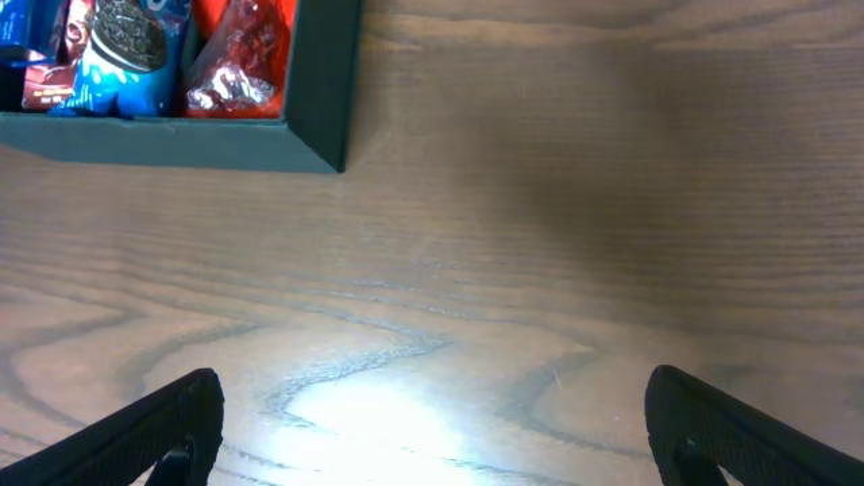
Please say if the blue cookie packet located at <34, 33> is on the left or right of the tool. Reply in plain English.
Left, judging by the image.
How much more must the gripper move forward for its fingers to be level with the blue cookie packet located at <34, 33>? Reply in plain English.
Approximately 184mm.
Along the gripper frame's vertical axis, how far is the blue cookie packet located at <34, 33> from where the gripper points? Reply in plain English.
A correction of 76mm up.
